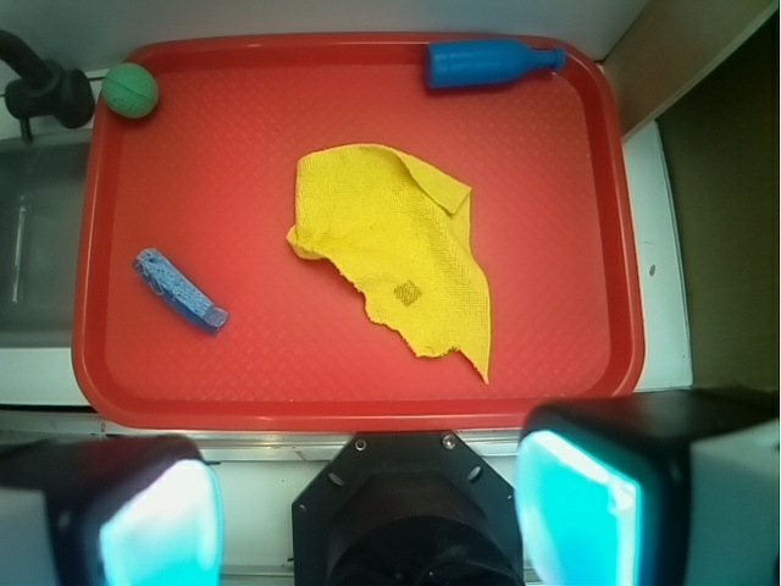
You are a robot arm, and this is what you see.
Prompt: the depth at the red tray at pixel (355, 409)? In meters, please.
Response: It's roughly 0.274 m from the lens.

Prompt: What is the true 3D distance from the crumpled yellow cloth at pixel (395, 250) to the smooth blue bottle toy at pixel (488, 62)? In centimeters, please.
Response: That's roughly 16.1 cm.

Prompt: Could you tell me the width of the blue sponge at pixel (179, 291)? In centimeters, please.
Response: roughly 2.1 cm

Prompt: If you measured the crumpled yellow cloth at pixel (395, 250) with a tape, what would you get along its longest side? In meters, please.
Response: It's about 0.170 m long.

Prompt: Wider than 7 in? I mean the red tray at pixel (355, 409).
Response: Yep

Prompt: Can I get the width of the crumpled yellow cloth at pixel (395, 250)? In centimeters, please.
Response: Around 11.5 cm, I'd say.

